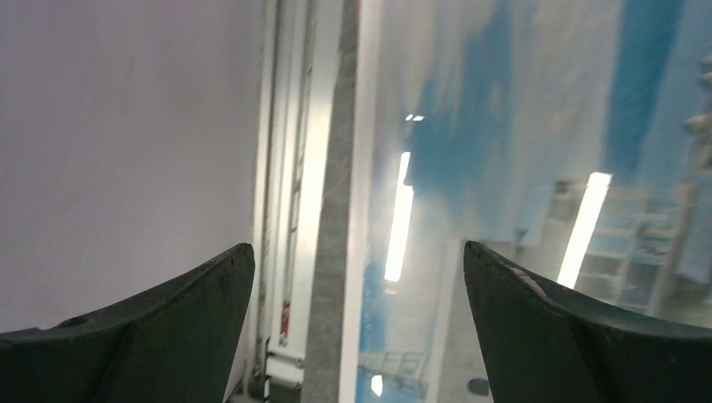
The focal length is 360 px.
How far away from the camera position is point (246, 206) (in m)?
0.349

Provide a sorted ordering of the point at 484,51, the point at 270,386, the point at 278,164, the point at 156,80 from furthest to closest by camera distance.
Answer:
the point at 270,386, the point at 278,164, the point at 484,51, the point at 156,80

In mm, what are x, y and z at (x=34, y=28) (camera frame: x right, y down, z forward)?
(-135, -72, 149)

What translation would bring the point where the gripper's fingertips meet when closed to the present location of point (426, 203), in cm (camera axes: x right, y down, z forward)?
(5.0, -1.8, 12.2)

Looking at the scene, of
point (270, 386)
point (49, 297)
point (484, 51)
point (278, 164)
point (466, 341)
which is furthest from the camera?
point (270, 386)

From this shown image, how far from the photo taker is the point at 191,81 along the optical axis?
242mm

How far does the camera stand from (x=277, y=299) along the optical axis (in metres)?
0.352

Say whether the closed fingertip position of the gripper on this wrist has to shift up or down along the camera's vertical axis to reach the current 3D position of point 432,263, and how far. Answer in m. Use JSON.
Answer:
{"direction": "down", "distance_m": 0.028}

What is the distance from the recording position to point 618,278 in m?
0.252

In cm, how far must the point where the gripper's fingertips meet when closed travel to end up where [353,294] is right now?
16.6

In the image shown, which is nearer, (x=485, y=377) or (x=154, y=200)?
(x=154, y=200)

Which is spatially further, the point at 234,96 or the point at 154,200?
the point at 234,96

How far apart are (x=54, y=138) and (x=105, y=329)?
147 mm

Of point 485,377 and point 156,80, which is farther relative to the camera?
point 485,377

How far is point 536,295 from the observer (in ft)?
0.288

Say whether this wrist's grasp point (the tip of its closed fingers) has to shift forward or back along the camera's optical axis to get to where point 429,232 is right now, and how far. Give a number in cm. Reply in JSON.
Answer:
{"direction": "forward", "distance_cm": 12.7}

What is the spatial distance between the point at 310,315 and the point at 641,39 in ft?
1.012

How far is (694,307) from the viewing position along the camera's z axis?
0.245 metres

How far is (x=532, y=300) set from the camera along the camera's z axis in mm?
87

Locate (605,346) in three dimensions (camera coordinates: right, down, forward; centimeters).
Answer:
(4.2, 2.5, 6.2)

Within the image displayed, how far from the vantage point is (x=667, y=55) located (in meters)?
0.212

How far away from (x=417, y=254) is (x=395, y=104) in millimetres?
115

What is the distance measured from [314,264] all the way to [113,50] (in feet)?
0.667

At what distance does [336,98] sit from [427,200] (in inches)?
3.96

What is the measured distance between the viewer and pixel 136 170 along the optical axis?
0.211 meters

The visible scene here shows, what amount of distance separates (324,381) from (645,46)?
35.2 cm

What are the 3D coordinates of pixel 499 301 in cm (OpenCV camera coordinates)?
(4.1, 3.0, 10.8)
